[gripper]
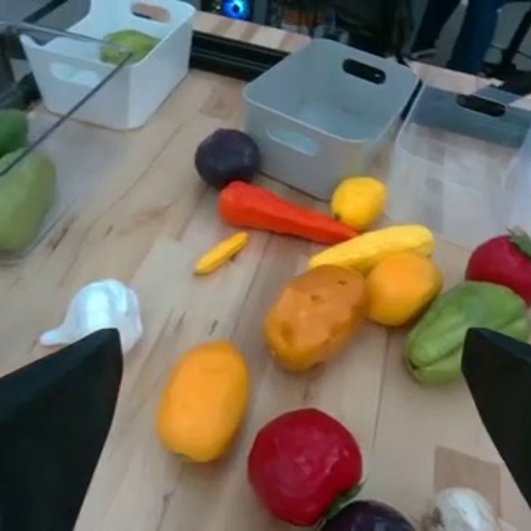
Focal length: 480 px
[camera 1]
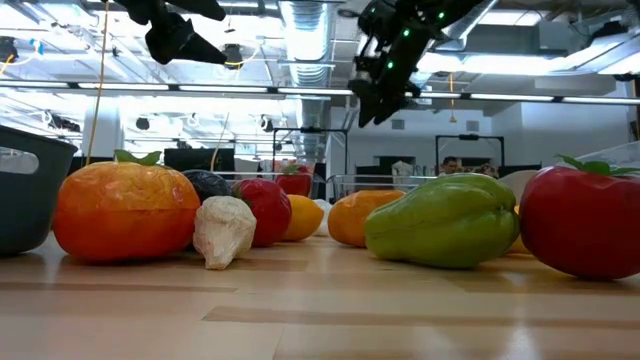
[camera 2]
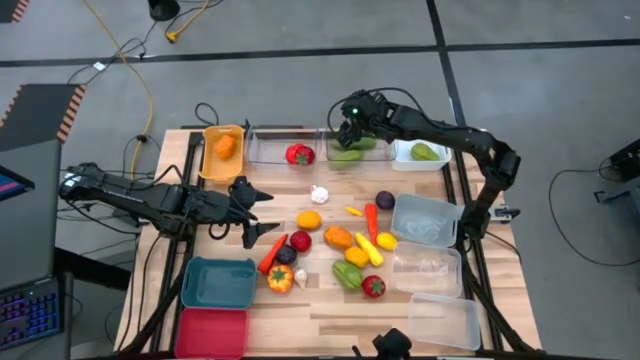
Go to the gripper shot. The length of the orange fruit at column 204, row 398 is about 77 millimetres.
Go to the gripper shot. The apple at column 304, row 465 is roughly 64 millimetres across.
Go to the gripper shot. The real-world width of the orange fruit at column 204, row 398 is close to 52 millimetres.
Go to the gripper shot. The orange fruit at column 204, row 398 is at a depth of 291 millimetres.
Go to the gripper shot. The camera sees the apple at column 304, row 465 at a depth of 262 millimetres.
